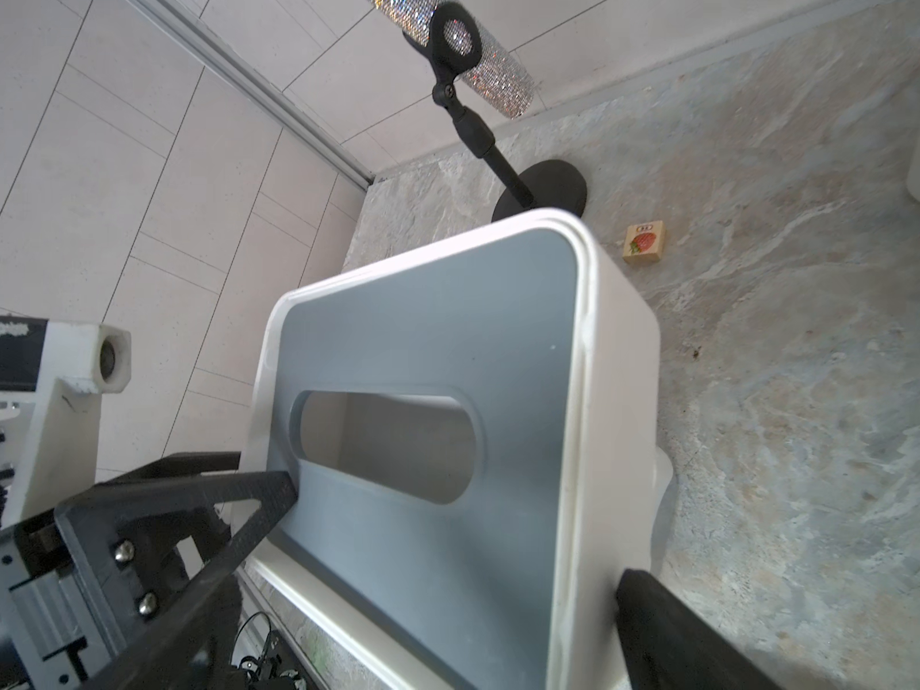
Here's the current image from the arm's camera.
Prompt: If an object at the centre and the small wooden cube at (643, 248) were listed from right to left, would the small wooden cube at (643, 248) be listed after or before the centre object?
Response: before

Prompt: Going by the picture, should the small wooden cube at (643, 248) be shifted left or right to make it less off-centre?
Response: left

